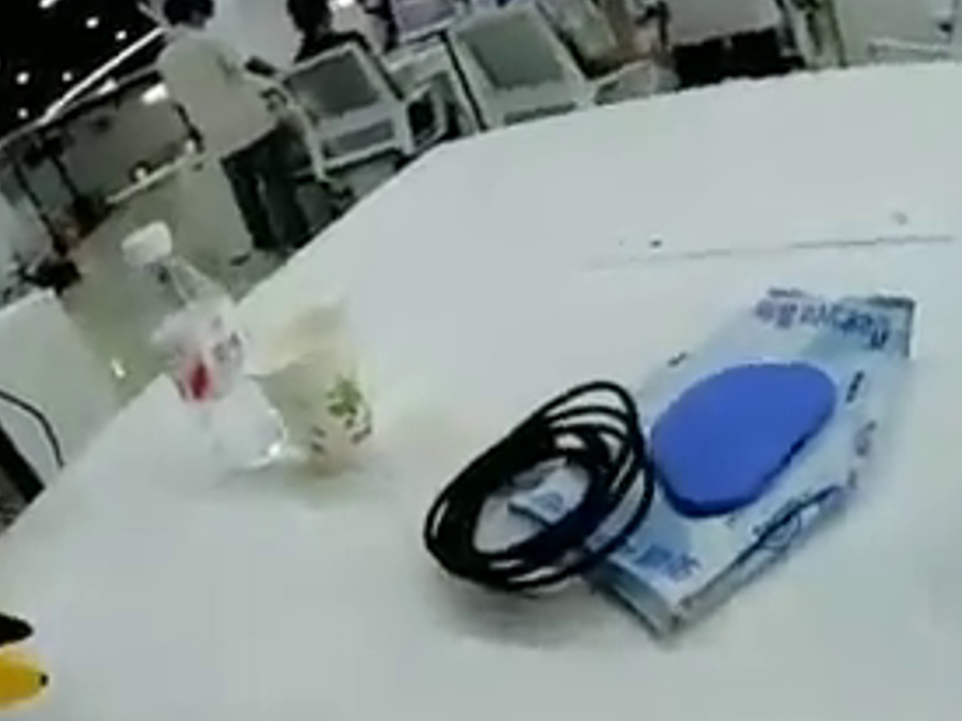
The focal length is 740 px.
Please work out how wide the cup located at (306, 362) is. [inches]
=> about 2.0 inches
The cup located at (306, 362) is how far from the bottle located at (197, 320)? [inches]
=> about 3.5 inches
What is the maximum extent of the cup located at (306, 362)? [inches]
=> about 3.7 inches
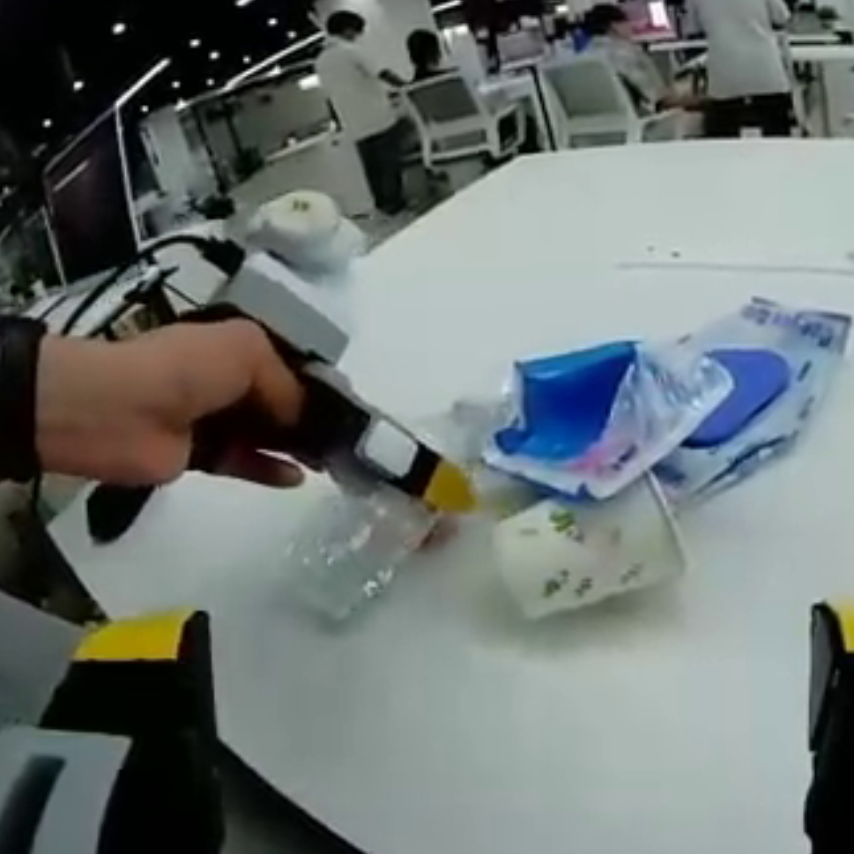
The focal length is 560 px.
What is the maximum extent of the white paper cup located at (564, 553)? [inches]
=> about 3.2 inches
